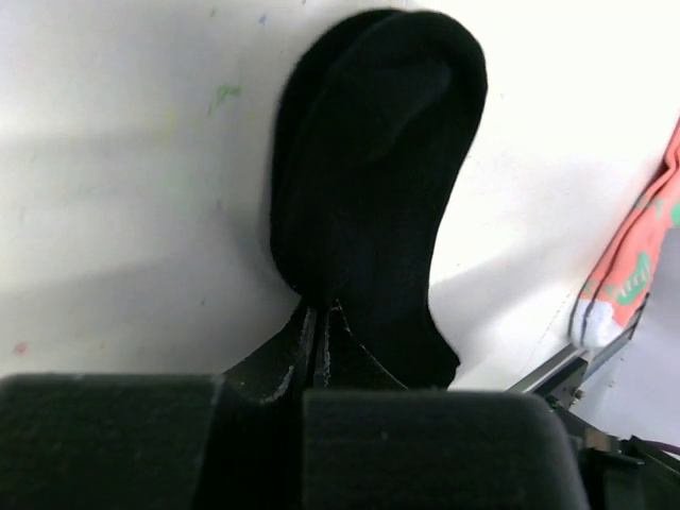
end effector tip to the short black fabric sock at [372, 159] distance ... 5.4 cm
